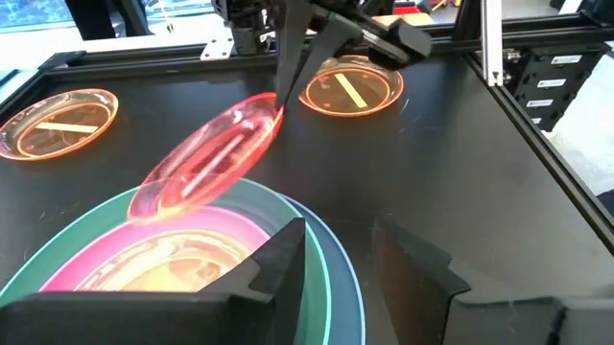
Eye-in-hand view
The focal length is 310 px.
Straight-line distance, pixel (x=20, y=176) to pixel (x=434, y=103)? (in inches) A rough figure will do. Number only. 22
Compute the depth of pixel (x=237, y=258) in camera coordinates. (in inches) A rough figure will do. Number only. 10
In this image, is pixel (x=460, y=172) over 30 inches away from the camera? no
